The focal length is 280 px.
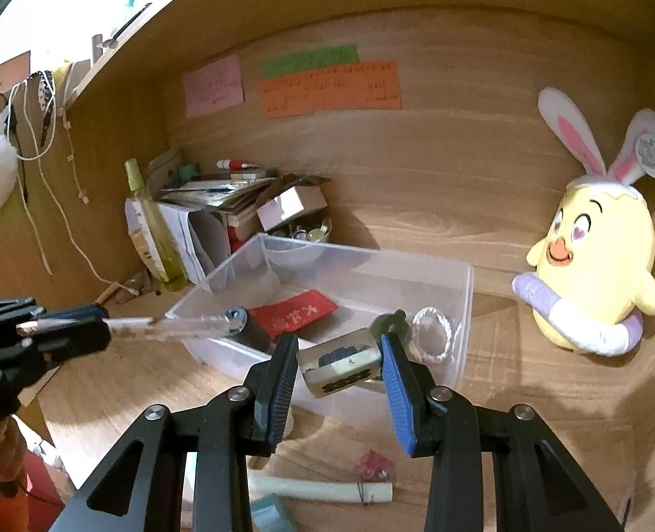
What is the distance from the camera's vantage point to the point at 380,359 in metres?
0.109

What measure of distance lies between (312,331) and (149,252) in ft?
0.991

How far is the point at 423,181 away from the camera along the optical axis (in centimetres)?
33.3

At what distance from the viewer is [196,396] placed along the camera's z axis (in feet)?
0.804

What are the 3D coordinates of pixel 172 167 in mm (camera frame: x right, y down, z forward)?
(-295, -188, 455)

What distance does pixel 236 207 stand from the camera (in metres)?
0.359

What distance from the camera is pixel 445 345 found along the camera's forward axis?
0.255 metres

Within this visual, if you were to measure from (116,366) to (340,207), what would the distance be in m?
0.392

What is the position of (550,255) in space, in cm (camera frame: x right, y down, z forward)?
(21.7, -1.1, 21.2)

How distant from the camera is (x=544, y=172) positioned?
248 mm

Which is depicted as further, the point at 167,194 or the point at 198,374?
the point at 167,194

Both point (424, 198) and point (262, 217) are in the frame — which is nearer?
point (424, 198)

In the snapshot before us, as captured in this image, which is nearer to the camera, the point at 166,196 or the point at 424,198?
the point at 424,198

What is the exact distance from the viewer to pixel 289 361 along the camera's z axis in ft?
0.318

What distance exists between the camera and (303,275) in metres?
0.354

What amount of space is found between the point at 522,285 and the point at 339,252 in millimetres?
196

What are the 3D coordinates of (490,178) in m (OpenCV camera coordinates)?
(0.196, -0.108, 0.289)

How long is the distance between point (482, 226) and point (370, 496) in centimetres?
32.8

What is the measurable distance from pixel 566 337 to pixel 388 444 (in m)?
0.173

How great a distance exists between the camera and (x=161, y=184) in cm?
42.4

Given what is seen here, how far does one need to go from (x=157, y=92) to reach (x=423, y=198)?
1.812ft

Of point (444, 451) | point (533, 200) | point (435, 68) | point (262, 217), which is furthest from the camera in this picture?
point (262, 217)

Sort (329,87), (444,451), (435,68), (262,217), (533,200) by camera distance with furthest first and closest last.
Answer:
(262,217)
(329,87)
(533,200)
(435,68)
(444,451)
